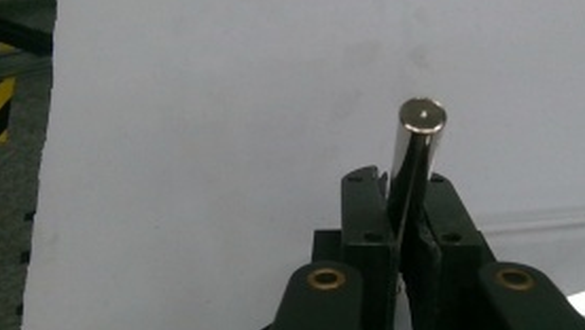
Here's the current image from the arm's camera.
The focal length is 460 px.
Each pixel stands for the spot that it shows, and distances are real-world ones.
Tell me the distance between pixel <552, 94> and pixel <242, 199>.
around 10.8 cm
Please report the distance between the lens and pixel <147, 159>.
around 15.2 cm
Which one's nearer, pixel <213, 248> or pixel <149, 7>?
pixel <213, 248>
